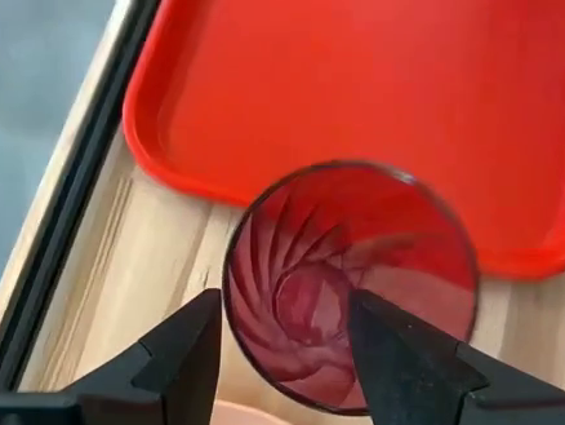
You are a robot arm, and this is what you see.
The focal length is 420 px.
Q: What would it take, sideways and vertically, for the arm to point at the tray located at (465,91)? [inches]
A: 6.2 in to the right and 2.0 in up
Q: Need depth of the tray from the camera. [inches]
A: about 12.8 in
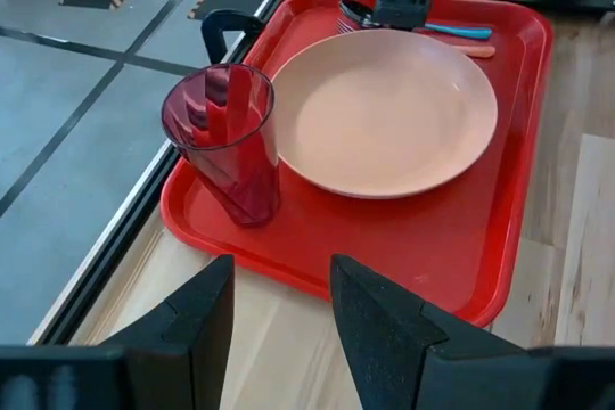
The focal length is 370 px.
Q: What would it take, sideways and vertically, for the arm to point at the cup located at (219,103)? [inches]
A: 1.6 in to the left and 1.2 in up
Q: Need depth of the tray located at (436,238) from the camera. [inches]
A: about 14.2 in
